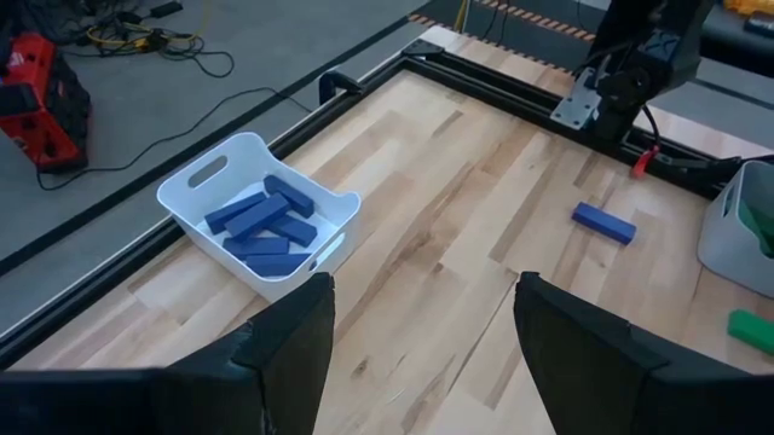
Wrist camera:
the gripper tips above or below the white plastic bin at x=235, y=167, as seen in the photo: Below.
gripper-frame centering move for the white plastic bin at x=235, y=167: Left by 8.1 inches, down by 1.9 inches.
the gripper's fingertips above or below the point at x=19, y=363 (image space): Above.
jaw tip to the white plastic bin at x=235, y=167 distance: 17.4 inches.
